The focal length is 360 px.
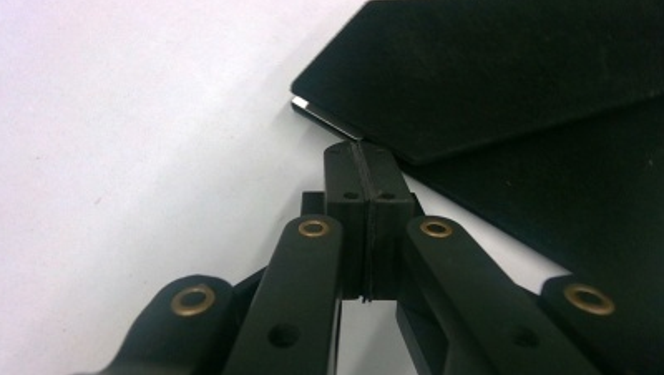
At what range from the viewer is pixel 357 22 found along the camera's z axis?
11.7cm

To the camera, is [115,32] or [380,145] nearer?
[380,145]

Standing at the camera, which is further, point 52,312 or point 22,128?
point 22,128

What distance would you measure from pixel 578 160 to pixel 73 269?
0.536 ft

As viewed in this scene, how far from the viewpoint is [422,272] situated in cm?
6.7

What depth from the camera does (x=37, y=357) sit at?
0.341 ft

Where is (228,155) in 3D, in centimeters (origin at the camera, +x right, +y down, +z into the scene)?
(-3.7, -1.1, 12.7)

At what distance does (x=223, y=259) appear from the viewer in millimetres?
113

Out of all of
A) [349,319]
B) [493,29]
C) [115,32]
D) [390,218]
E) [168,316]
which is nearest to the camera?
[168,316]

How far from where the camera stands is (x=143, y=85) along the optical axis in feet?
0.46

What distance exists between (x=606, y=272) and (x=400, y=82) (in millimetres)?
76

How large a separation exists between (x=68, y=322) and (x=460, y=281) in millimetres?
114

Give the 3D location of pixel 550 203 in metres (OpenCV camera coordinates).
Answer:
(0.067, 0.005, 0.109)

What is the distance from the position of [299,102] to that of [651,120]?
115 mm

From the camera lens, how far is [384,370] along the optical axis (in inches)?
3.87

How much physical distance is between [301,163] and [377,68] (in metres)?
0.04

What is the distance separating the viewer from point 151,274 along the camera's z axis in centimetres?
11.2

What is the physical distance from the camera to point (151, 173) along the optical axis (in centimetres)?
12.6

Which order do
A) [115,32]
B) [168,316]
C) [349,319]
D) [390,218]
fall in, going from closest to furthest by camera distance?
[168,316]
[390,218]
[349,319]
[115,32]

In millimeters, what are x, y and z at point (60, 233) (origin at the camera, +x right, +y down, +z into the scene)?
(-90, 15, 119)

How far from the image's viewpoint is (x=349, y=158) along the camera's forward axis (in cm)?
9.9

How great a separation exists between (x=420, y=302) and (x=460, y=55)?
7.9cm

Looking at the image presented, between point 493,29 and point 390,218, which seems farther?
point 493,29
